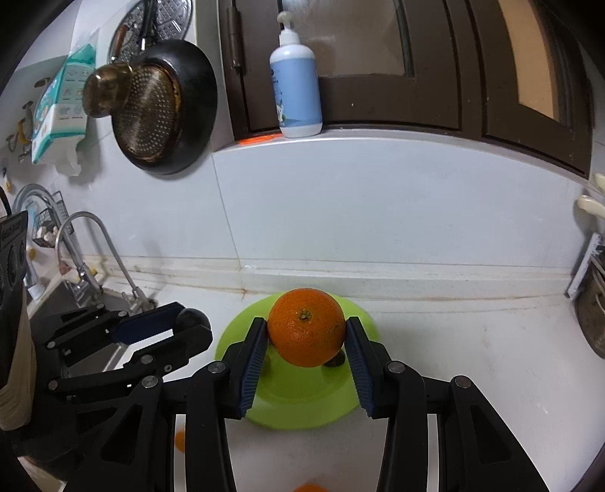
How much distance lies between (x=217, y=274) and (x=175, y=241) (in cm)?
11.2

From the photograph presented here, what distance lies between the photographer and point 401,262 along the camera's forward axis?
33.7cm

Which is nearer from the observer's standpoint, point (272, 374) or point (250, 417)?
point (250, 417)

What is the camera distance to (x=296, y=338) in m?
0.099

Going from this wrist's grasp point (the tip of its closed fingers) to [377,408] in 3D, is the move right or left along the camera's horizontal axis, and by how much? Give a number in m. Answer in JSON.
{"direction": "right", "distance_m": 0.021}

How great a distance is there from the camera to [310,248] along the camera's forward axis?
357 millimetres

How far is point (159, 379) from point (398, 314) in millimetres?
339

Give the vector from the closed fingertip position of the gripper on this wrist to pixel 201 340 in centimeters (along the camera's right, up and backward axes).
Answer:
(-6.6, -1.3, 0.0)

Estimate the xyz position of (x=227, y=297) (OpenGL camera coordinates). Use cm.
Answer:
(-14.5, -6.8, -41.1)

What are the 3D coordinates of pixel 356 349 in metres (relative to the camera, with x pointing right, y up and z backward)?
(0.020, -0.035, -0.086)

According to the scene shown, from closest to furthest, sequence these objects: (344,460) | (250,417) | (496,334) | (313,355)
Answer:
(313,355)
(344,460)
(250,417)
(496,334)

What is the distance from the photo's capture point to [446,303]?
33.5cm

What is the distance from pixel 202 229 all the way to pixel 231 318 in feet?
0.527

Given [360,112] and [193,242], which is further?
[193,242]

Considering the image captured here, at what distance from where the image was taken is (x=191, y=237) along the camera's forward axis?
1.281 feet

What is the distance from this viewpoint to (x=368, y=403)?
64 mm

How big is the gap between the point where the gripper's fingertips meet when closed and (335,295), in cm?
23.5

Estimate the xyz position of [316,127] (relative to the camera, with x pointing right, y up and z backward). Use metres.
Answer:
(0.014, 0.174, -0.269)

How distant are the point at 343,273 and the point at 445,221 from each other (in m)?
0.175

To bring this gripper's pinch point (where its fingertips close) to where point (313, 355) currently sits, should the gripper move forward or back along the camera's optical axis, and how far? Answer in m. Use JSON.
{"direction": "back", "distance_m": 0.029}

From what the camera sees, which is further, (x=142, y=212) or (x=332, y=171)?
(x=142, y=212)

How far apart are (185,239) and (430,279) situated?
43.3 cm

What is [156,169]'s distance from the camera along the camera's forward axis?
0.294 m

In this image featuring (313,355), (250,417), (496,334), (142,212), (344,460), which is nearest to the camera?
(313,355)

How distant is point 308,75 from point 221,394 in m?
0.317

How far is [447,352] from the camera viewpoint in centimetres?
26.2

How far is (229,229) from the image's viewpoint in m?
0.364
